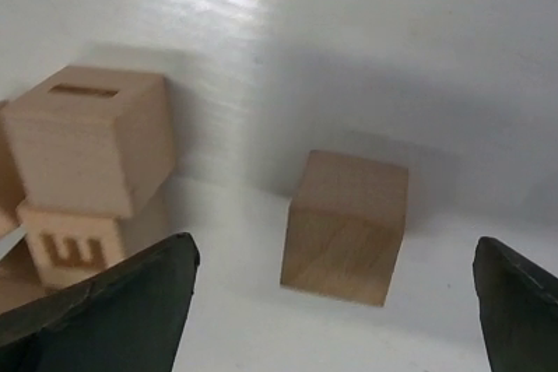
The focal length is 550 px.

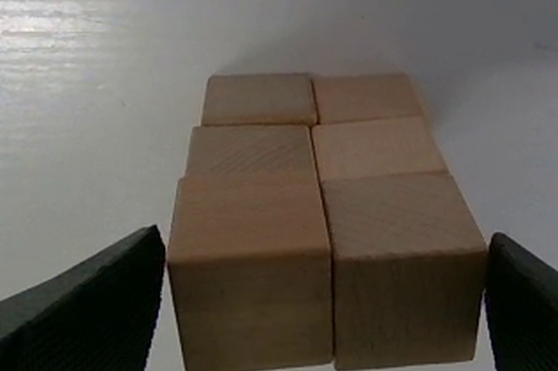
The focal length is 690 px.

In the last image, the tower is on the right.
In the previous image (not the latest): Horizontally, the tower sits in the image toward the left.
